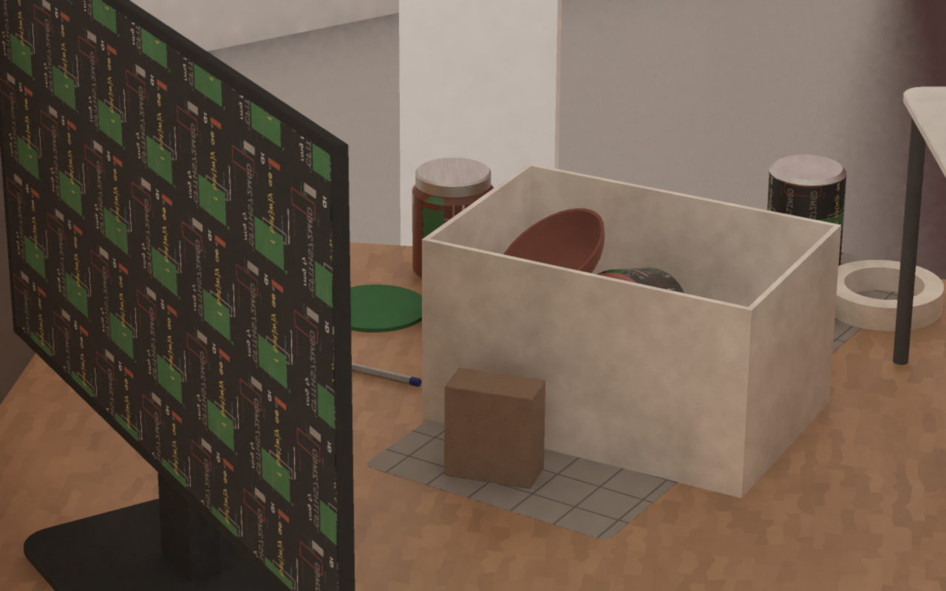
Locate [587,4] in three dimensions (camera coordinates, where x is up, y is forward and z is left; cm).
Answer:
(68.8, 633.7, -27.0)

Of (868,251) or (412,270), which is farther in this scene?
(868,251)

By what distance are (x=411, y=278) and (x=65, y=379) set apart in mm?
510

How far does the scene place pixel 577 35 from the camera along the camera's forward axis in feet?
20.13

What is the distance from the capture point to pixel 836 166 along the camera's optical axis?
2.58 meters

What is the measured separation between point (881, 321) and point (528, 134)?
5.537ft

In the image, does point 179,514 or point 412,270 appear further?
point 412,270

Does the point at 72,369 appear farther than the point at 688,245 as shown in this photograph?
No

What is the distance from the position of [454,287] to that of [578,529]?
0.805 feet

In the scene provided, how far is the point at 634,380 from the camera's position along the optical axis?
221.1 centimetres

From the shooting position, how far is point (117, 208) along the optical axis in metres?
2.00

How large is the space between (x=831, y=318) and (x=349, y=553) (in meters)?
0.69

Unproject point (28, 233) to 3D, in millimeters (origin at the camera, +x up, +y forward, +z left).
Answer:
(51, 2184, 363)

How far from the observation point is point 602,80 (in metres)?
5.85

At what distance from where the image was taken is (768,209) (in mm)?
2589

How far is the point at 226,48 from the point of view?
6.04 m

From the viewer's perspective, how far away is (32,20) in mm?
2071
